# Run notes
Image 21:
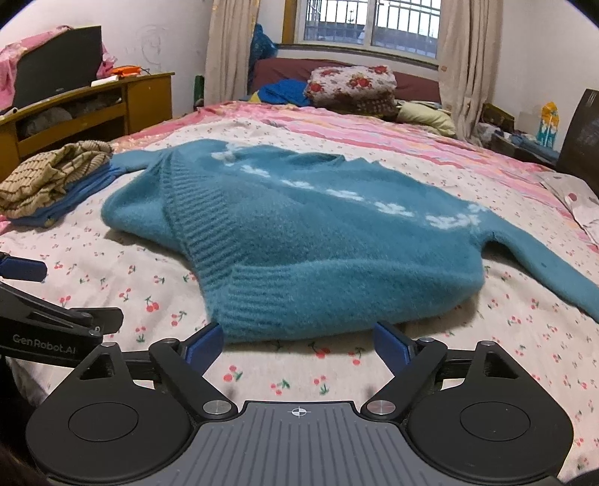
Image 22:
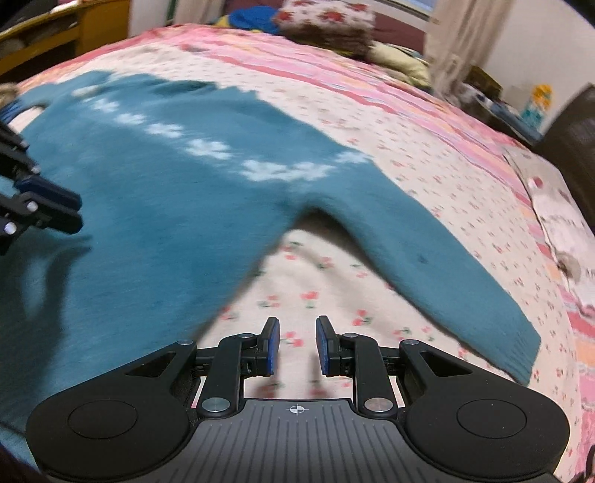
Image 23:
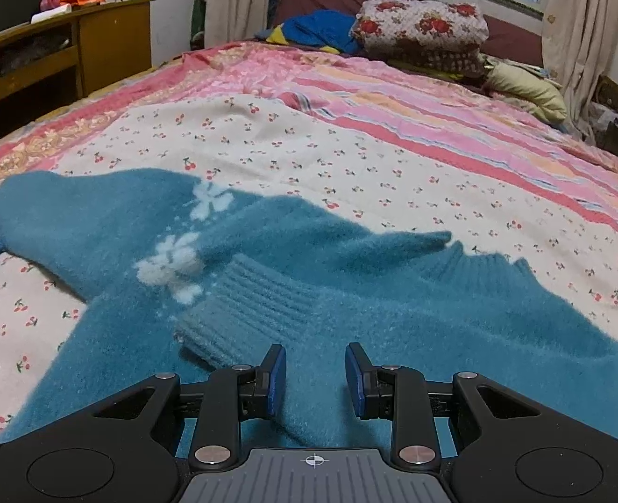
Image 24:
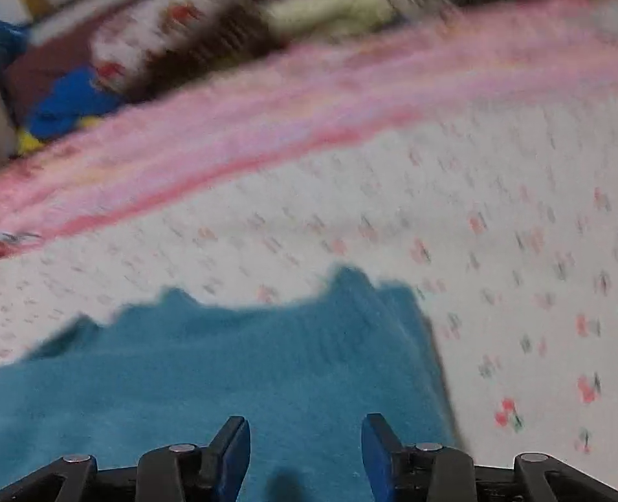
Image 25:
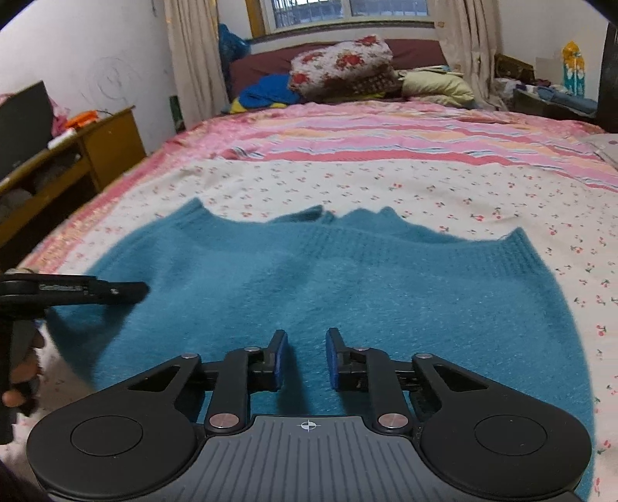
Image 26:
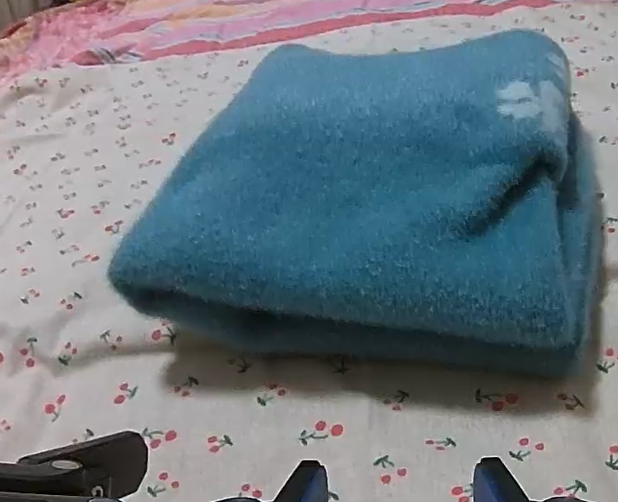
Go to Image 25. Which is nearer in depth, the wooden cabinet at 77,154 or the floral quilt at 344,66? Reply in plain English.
The wooden cabinet, it seems.
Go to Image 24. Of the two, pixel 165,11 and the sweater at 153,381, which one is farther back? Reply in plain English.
Pixel 165,11 is deeper.
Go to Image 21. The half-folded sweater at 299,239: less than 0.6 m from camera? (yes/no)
Yes
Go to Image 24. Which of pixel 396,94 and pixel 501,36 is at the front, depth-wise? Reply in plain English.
pixel 396,94
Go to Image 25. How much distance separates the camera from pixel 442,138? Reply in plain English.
About 0.556 m from the camera.
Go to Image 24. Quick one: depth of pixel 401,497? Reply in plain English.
Close to 0.085 m.
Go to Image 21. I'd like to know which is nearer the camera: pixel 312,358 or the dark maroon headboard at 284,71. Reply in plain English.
Pixel 312,358 is closer.
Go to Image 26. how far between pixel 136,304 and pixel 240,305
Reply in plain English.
About 0.054 m apart.
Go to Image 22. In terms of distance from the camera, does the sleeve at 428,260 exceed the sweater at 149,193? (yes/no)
Yes
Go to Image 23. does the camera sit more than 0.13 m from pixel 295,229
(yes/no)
Yes
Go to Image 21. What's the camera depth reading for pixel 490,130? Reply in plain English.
Depth: 1.522 m.
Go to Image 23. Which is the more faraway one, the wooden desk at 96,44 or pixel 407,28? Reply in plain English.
Pixel 407,28 is more distant.
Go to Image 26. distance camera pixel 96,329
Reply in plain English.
I'd estimate 0.347 m.
